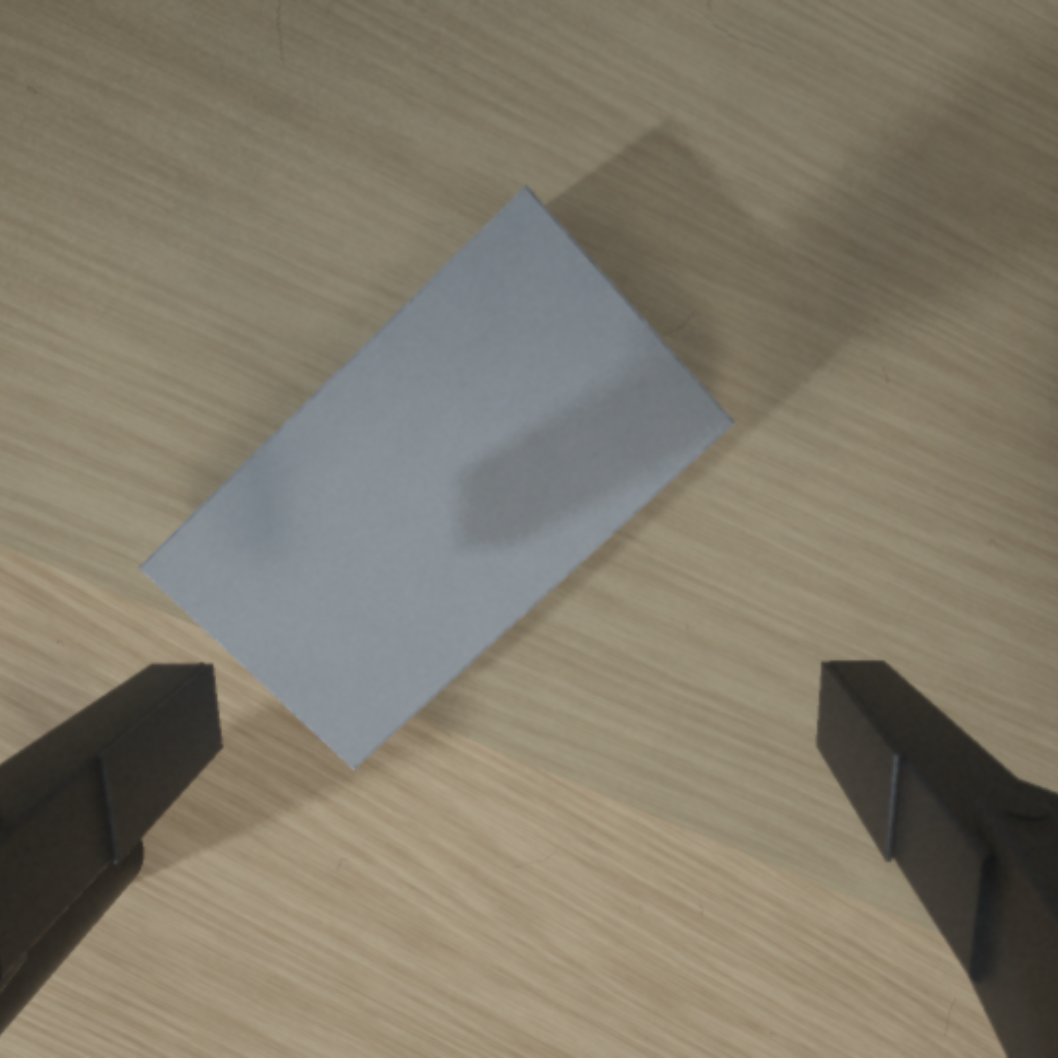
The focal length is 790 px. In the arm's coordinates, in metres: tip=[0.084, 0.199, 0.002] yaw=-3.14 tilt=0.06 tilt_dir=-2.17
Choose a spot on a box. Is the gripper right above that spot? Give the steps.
Box: pixel (439, 482)
Spot straight below the gripper: (530, 594)
Offset right in the image ≈ -0.017 m
Offset up in the image ≈ 0.031 m
Image right, in the arm's axes = (cos(yaw), sin(yaw)) = (cos(-3.14), sin(-3.14)) = (-1.000, -0.002)
Image up, in the arm's axes = (-sin(yaw), cos(yaw)) = (0.002, -1.000)
Move = offset right × image right + offset up × image up = -0.017 × (-1.000, -0.002) + 0.031 × (0.002, -1.000) = (0.017, -0.031) m
New position = tip + move = (0.084, 0.199) + (0.017, -0.031) = (0.101, 0.168) m
Distance to move = √(0.017² + (-0.031)²) = 0.035 m
Lined up (within 0.02 m)? 0.035 ≥ 0.02, so no
